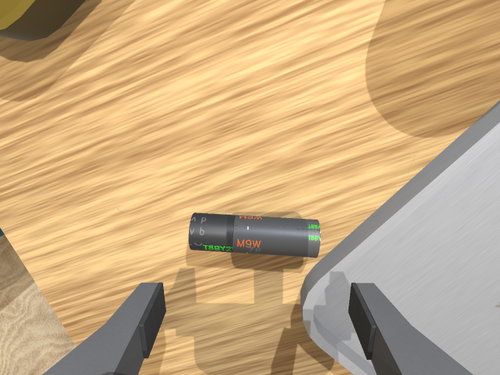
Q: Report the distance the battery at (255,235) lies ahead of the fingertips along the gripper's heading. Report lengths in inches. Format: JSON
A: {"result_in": 1.7}
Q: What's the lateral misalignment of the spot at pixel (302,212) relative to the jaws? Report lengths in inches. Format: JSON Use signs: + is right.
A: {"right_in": 1.0}
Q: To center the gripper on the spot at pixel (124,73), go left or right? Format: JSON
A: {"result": "left"}
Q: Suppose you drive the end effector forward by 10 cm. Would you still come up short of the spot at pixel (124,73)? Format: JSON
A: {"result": false}
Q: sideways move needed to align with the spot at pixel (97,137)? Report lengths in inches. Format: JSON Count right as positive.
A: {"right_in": -3.5}
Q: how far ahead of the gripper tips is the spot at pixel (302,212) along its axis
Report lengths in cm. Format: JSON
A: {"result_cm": 6.3}
